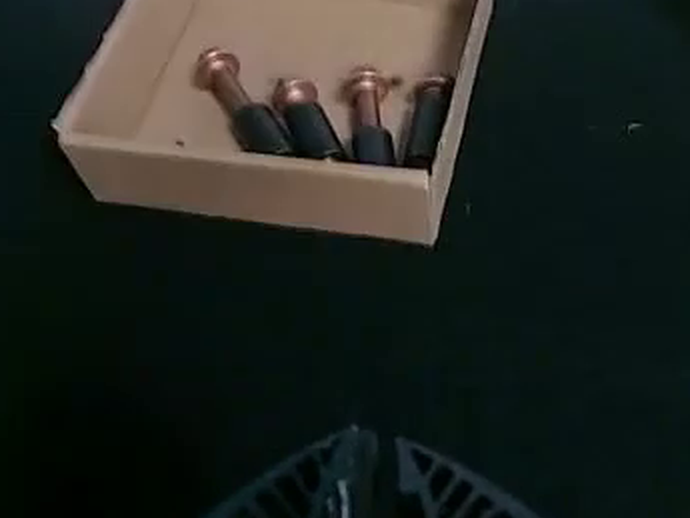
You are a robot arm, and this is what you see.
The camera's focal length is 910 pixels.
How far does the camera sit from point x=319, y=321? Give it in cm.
36.7 centimeters
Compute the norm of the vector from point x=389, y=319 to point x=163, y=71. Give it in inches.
7.2 inches
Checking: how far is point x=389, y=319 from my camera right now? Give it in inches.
14.3 inches
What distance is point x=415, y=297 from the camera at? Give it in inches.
14.4 inches
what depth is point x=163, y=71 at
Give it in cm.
45.5 centimeters
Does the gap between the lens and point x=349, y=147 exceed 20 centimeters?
Yes
